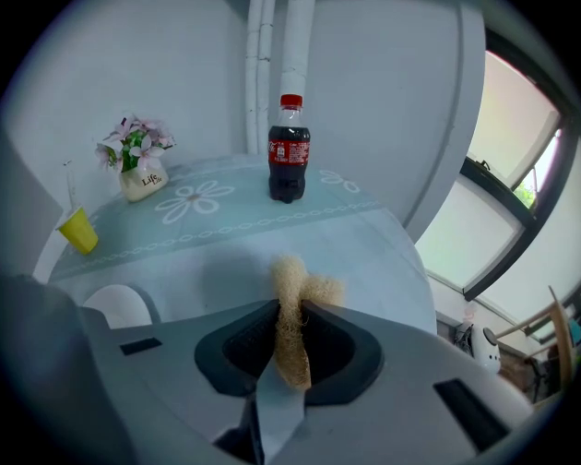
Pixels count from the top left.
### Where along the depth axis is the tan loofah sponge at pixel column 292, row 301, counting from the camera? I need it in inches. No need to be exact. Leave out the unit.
4

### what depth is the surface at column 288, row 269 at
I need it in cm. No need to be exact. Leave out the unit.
12

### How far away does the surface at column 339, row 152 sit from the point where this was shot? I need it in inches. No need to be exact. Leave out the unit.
21

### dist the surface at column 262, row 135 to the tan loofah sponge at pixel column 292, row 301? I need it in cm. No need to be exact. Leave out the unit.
61

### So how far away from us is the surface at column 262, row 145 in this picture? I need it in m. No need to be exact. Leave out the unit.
0.53

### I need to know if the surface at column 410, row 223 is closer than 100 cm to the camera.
Yes

